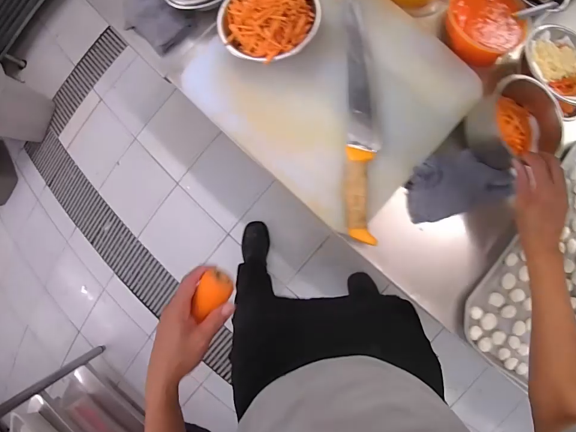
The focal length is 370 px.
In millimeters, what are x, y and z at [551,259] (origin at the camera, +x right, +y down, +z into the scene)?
(336, 58, 386)

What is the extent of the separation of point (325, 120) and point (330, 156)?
56mm

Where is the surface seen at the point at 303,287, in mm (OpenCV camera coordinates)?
(54, 263, 1361)

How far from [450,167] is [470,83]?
147 millimetres

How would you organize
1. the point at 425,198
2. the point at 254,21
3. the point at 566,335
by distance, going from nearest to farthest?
the point at 566,335 < the point at 254,21 < the point at 425,198

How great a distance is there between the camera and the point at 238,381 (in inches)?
23.11

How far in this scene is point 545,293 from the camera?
38.0 centimetres

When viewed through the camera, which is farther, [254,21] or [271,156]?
[271,156]

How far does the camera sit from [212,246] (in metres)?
1.450

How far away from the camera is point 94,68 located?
1478 millimetres

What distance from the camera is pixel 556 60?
45.7 cm

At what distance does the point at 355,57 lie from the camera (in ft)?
1.727

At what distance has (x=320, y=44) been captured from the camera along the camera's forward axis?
1.766ft

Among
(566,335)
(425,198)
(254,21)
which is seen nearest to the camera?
(566,335)

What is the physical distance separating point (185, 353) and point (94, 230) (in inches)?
51.05

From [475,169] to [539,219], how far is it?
0.145 metres

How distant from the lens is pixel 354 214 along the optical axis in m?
0.516

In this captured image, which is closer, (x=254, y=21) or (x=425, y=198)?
(x=254, y=21)

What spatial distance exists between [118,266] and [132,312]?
19.8 cm

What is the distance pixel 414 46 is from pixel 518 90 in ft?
0.596

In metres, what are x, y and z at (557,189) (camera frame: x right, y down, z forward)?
(0.345, -0.036, 0.384)

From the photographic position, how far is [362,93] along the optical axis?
53.0 centimetres
